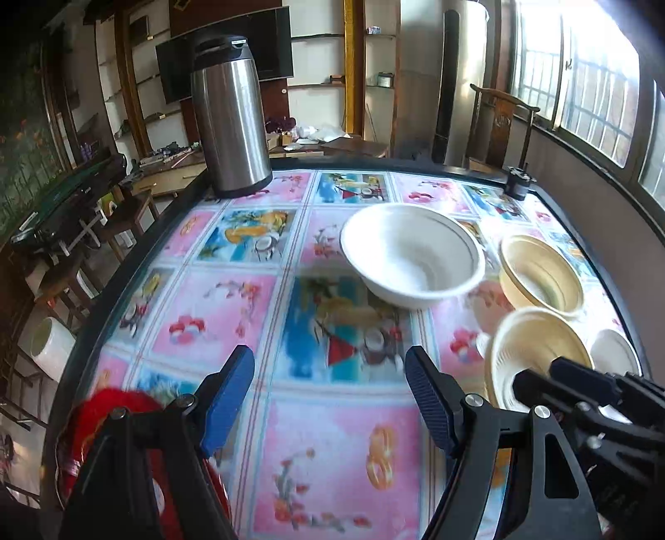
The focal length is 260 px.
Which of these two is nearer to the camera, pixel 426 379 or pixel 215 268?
pixel 426 379

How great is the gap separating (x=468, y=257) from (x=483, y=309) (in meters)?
0.063

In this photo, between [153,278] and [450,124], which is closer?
[153,278]

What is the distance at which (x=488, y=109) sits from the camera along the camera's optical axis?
1.146 meters

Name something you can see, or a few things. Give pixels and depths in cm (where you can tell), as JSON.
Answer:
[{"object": "small white bowl", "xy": [615, 353]}, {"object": "white roll", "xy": [50, 347]}, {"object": "picture-patterned table", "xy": [233, 308], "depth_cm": 26.5}, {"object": "red scalloped plate", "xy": [129, 399], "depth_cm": 14.6}, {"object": "wider cream bowl", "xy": [536, 353], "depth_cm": 19.8}, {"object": "large white bowl", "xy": [412, 256], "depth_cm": 31.0}]

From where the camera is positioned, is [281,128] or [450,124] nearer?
[450,124]

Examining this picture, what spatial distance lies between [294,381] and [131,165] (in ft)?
10.336

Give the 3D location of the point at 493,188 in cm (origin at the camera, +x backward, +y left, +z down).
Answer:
(-46.7, -36.9, -21.2)

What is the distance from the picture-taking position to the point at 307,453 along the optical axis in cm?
16.8

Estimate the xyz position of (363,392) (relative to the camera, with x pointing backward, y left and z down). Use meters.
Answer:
(-0.202, -0.028, 0.093)

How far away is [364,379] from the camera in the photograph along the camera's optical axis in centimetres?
20.9

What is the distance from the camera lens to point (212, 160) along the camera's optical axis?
0.393 metres

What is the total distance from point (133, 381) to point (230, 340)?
12.4 cm

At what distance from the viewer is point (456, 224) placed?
0.875 ft

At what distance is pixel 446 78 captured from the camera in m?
1.245

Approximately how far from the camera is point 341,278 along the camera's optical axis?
0.949 ft

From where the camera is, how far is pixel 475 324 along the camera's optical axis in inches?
9.41

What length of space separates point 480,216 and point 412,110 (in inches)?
76.93
